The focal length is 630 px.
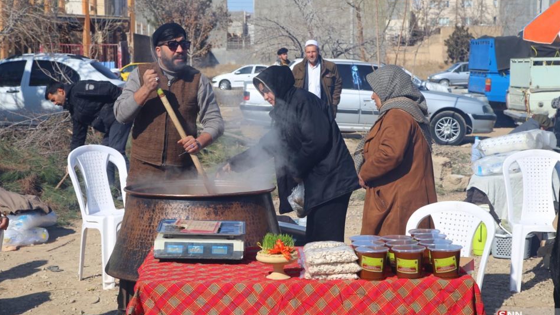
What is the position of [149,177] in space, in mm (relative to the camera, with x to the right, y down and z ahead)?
(-881, 134, 4264)

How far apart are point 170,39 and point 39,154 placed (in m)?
5.61

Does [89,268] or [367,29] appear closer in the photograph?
[89,268]

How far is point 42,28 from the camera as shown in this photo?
10.1m

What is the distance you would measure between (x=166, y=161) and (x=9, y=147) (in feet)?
18.6

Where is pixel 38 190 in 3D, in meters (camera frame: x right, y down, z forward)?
(-3.06, 0.42, 8.01)

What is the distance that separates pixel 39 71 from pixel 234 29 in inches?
1388

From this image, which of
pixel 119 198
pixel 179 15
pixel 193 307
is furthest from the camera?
pixel 179 15

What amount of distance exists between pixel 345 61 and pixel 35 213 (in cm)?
769

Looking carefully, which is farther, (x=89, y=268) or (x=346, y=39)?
(x=346, y=39)

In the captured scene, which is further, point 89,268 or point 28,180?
point 28,180

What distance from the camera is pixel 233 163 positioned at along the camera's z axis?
4.42 metres

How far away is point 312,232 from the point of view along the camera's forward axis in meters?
4.33

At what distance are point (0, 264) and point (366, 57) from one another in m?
13.0

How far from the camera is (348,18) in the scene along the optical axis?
72.8ft

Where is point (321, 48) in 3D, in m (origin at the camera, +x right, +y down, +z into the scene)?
(1.12, -2.98, 17.27)

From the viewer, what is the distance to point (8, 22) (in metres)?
9.70

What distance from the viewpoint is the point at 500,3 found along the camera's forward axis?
40.1 meters

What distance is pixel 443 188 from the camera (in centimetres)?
908

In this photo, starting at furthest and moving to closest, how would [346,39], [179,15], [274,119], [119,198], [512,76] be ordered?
[179,15] → [346,39] → [512,76] → [119,198] → [274,119]

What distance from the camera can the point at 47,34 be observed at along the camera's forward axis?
410 inches

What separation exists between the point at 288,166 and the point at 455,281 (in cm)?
171

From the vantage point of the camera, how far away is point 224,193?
12.4 feet
